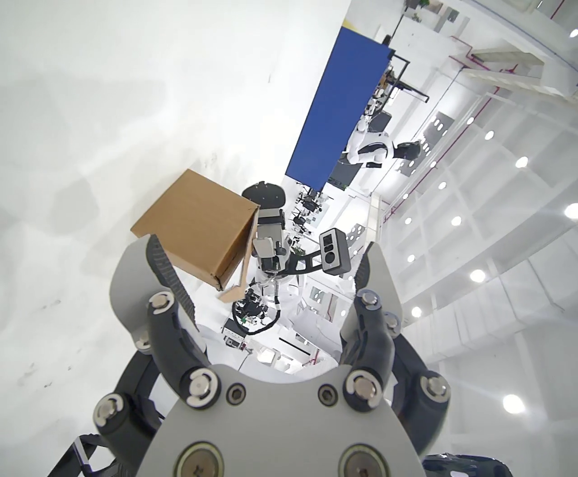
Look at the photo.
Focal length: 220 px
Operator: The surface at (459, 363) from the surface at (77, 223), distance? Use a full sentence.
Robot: Between the surface at (459, 363) and the surface at (77, 223), the distance is 650.7 cm.
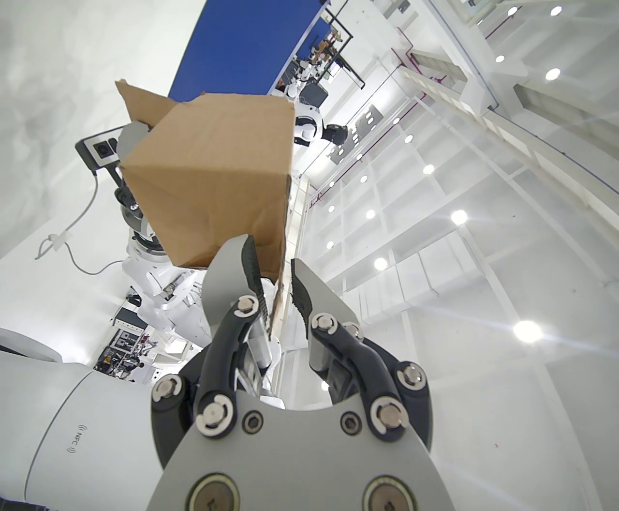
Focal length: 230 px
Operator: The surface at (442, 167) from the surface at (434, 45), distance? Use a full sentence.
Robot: Between the surface at (442, 167) and the surface at (434, 45), the distance is 339.3 cm.
